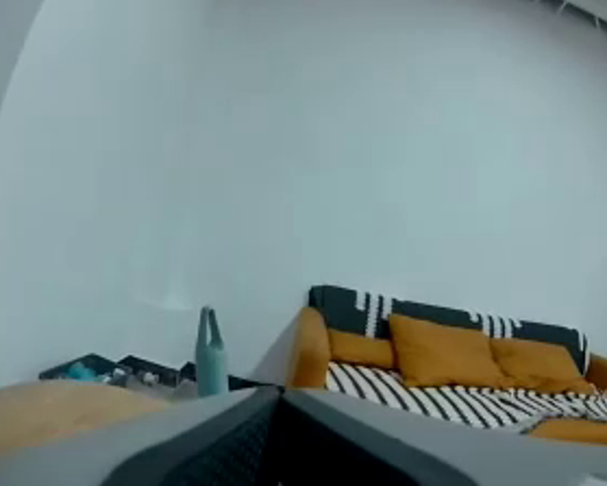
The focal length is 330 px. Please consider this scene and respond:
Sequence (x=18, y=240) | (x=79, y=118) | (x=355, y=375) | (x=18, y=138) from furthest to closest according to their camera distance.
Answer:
(x=355, y=375) > (x=79, y=118) > (x=18, y=240) > (x=18, y=138)

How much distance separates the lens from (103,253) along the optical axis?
1.087 metres

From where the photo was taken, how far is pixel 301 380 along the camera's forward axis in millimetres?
935

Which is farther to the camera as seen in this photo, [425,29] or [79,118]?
[425,29]

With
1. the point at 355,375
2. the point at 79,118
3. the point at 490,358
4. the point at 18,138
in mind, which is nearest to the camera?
the point at 18,138

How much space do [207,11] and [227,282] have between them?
141.1 centimetres

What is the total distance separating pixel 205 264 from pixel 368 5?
1.678 metres

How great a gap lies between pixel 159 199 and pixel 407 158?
4.048ft

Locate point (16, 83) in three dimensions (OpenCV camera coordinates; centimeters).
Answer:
(-65.8, -37.1, 55.2)

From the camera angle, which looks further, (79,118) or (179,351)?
(179,351)

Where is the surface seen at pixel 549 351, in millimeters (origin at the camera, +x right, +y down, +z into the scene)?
(1216, 535, 1413)

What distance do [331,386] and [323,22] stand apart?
1.755 metres

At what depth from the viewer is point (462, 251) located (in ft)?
5.293

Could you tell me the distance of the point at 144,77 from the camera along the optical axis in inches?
42.89

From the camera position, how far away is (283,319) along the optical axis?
158.4 cm

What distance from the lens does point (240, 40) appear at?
157.8 cm

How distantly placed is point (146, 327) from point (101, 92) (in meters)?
1.097

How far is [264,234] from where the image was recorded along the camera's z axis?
1.580 m

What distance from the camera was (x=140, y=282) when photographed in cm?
143.5

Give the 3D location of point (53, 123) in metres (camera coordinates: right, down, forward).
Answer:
(-0.663, -0.322, 0.706)

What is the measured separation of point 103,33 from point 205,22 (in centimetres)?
85.5

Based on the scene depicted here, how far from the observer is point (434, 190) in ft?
5.287

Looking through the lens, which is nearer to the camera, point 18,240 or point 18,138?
point 18,138
